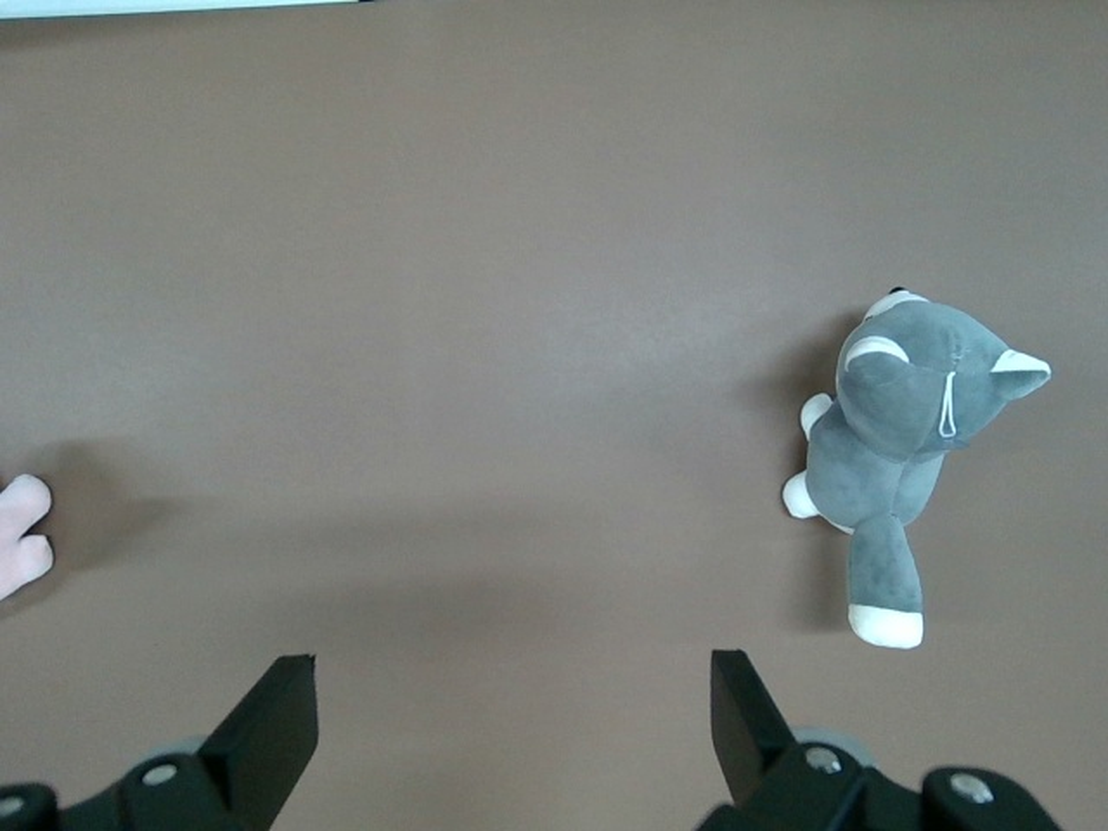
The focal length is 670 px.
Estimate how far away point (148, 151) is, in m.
0.606
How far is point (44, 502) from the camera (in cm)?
59.6
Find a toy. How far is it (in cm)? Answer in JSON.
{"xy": [25, 501], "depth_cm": 58.1}
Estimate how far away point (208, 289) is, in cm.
60.6
